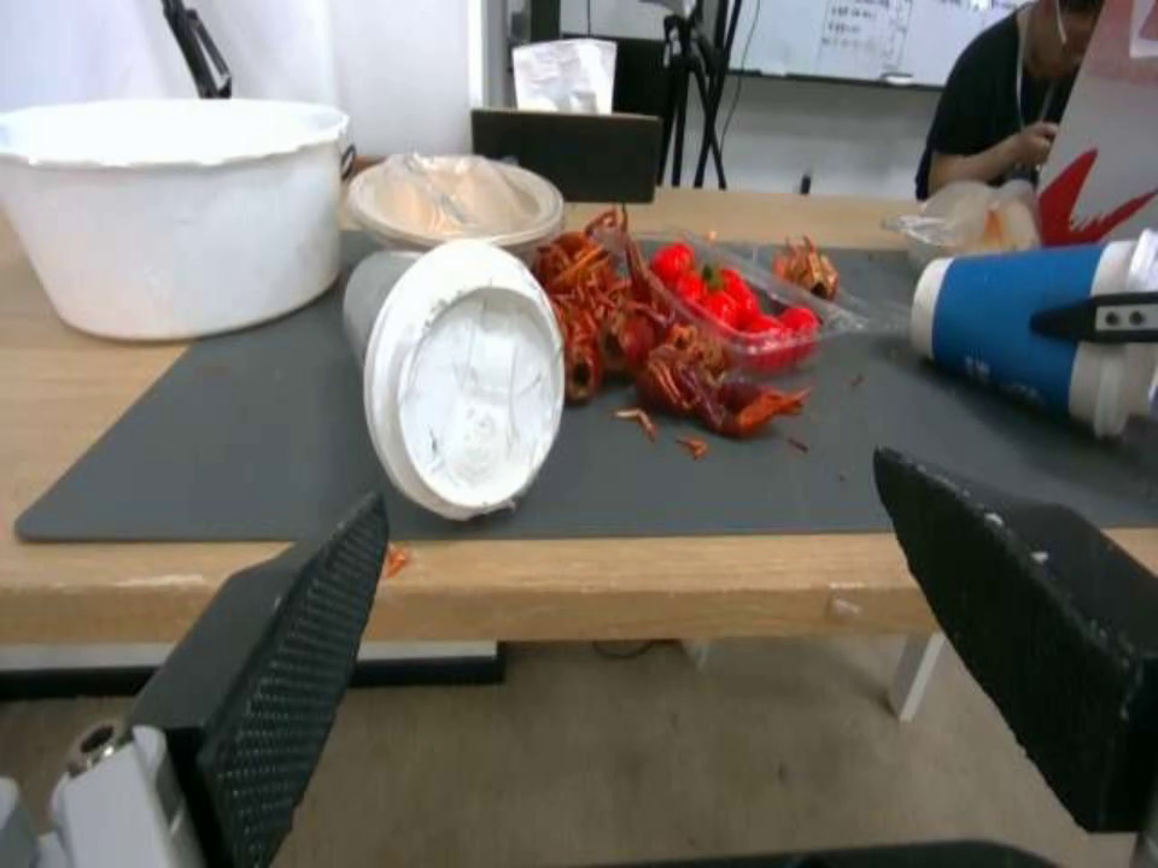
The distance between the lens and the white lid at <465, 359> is 273 millimetres.
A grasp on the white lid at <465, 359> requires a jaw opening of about 89 millimetres.
